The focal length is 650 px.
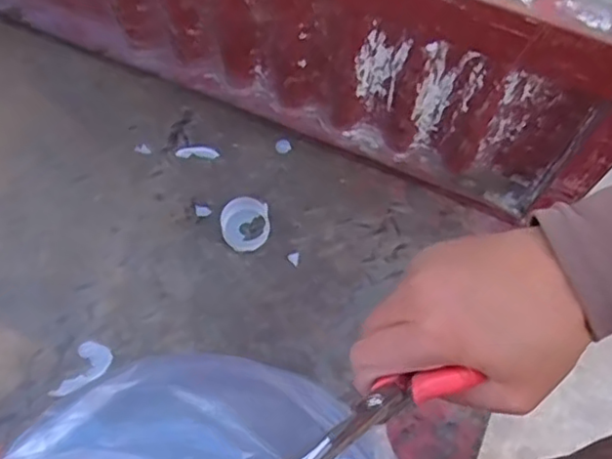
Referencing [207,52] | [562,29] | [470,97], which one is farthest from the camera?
[207,52]

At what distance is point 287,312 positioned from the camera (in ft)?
2.49

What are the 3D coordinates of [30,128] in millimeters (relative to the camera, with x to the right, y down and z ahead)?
(-352, -129, 826)

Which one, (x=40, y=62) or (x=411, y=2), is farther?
(x=40, y=62)

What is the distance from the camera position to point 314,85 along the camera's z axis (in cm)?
77.5

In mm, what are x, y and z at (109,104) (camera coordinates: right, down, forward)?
(-258, -163, 849)

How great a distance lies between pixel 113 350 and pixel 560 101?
0.54 metres

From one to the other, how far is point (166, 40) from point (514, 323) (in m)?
0.66

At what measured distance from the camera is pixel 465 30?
54.3cm

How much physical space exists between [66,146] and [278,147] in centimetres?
26.8

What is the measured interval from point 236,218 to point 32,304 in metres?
0.26

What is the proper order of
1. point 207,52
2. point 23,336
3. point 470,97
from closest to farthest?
1. point 470,97
2. point 23,336
3. point 207,52

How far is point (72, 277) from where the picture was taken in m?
0.77

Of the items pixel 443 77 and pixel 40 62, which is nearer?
pixel 443 77

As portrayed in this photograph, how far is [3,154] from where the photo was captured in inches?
31.91

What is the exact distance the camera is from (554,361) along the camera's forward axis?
278mm

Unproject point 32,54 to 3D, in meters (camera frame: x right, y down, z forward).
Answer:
(-0.371, -0.238, 0.876)

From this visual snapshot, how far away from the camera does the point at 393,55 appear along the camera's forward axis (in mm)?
664

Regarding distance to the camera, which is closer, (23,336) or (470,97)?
(470,97)

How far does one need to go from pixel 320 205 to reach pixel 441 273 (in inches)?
20.99

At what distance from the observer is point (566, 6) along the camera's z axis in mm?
510

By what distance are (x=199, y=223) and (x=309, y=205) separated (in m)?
0.14

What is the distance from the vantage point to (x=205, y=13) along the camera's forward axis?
74.2 centimetres
